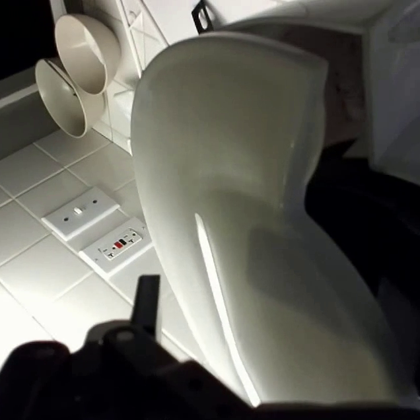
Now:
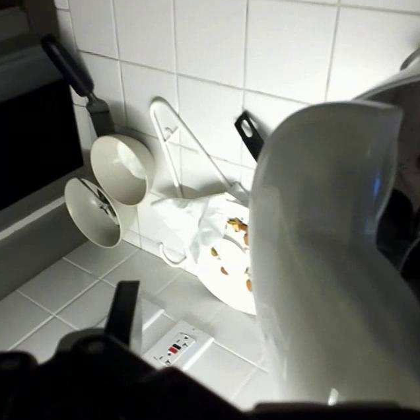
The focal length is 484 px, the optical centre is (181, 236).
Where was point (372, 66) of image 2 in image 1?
out of view
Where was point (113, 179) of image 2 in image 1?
[78, 63]
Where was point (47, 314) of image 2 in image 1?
[7, 196]
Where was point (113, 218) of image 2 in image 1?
[81, 107]
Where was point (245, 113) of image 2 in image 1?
[202, 0]
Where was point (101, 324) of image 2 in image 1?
[56, 212]
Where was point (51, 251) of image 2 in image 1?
[23, 136]
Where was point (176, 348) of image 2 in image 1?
[122, 243]
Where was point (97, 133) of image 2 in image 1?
[66, 12]
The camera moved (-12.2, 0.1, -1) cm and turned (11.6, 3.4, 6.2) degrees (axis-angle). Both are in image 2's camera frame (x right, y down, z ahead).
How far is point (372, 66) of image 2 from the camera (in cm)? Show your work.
Same point in image 1: out of view, so can't triangulate
Depth by eye ≈ 52.2 cm
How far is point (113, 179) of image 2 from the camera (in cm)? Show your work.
Same point in image 1: (78, 63)
Lens distortion: small
Corrected for the turn = (78, 63) rotated by (-11.6, -3.4, -6.2) degrees = (41, 179)
Parallax in x = 41 − 113 = -72 px
Pixels from centre = 41 − 181 = -140 px
Depth = (focal length × move right − pixels from centre × move ahead) / parallax = (484 × (-12.2) − (-140) × (-1)) / (-72) = (-5904.8 − 140) / (-72) = -6044.8 / (-72) = 84.0 cm
